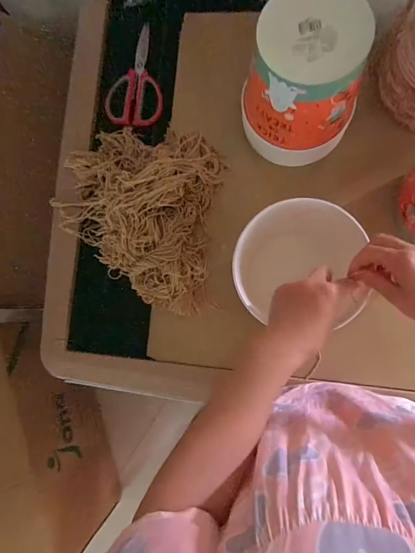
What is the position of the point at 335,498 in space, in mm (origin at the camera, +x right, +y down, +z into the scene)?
(93, 162, 260)

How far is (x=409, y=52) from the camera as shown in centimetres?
47.3

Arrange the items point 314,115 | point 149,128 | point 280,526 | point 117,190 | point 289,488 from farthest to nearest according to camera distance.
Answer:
1. point 149,128
2. point 117,190
3. point 314,115
4. point 289,488
5. point 280,526

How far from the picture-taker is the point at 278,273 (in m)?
0.536

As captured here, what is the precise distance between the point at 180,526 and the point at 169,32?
70.9 cm

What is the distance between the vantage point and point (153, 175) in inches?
20.28

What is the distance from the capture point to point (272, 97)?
0.438 metres

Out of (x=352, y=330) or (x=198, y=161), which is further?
(x=352, y=330)

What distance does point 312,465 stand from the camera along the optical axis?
0.298 metres

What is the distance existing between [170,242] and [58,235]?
0.205 metres

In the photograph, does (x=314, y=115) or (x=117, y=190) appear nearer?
(x=314, y=115)

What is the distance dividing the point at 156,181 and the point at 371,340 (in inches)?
18.01

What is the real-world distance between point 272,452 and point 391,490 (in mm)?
99

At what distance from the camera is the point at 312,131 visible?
1.570ft

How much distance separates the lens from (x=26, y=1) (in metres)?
0.609

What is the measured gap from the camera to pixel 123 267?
1.912 ft

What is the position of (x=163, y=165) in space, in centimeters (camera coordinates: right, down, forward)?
(-6.4, -16.0, 51.4)

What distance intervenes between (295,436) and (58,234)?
1.563 feet

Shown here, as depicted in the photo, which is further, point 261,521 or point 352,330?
point 352,330

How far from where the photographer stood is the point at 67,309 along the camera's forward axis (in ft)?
1.950

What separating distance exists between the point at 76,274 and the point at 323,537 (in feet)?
1.662

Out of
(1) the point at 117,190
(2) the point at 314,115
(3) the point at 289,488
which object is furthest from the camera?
(1) the point at 117,190

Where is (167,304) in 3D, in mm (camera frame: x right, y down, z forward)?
(-63, 44, 563)
